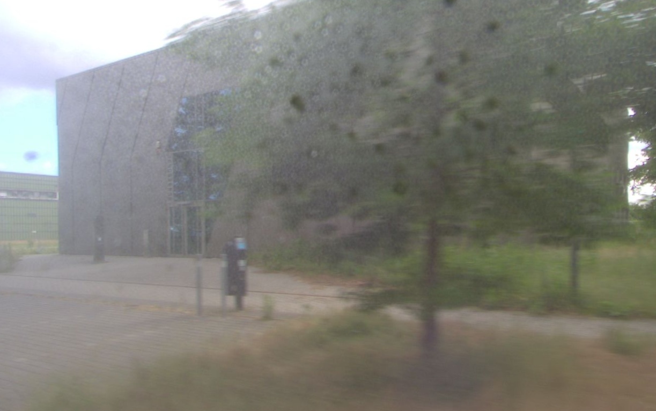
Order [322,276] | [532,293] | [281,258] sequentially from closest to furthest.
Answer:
1. [532,293]
2. [322,276]
3. [281,258]

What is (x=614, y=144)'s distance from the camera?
4.07 meters

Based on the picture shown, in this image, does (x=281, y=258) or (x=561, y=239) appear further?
(x=281, y=258)

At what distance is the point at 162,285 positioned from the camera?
14.6 meters

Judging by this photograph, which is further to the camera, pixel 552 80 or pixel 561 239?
pixel 561 239

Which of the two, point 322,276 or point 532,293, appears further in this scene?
point 322,276

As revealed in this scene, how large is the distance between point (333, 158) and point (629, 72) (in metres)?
1.95

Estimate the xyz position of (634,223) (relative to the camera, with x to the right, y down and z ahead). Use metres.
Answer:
(2.73, 0.15, 4.54)

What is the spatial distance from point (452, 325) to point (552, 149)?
4427 millimetres

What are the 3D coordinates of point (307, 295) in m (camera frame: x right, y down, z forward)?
(-0.46, 1.94, 11.82)

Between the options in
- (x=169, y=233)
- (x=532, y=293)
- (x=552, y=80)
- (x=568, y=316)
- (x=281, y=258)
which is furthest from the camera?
(x=169, y=233)

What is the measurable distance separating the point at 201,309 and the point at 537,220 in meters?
7.11

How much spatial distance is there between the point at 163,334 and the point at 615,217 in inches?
256

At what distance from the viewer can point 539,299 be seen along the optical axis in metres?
9.05

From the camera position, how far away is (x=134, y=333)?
840 centimetres

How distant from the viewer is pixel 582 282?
387 inches

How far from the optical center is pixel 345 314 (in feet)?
26.3

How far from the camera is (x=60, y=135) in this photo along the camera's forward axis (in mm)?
32235

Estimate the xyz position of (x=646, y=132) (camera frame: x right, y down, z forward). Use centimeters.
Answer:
(263, -58, 425)

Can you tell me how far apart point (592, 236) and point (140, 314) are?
8.39m

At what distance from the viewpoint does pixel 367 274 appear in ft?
43.9

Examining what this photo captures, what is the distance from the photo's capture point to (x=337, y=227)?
5191 mm

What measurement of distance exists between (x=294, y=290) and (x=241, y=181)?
834 centimetres
